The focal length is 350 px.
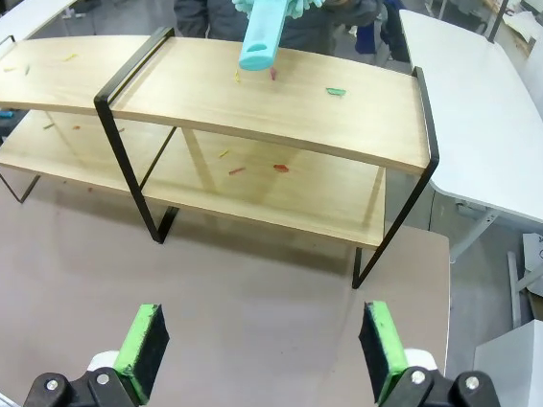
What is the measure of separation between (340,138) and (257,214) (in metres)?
0.200

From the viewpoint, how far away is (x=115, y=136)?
0.429 m

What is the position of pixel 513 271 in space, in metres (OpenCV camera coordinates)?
(1.187, 0.317, 1.383)

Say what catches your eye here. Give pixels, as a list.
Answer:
- teal duster [268, 24]

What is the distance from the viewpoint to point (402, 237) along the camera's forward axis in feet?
2.302

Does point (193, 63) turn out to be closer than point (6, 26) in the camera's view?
Yes

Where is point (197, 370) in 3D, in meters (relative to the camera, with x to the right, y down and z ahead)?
(-0.126, 0.286, 0.538)

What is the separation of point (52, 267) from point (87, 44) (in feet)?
1.499

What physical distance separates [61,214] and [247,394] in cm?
56.2

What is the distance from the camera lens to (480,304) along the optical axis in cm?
133.7

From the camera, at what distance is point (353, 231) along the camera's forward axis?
0.517 meters

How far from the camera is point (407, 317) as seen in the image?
1.980ft

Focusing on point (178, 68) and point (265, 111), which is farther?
point (178, 68)

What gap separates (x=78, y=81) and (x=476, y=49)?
4.963 feet

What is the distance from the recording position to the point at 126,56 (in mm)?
472

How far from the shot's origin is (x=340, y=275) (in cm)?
65.0

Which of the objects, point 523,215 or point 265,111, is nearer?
point 265,111

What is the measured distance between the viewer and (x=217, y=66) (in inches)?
17.84
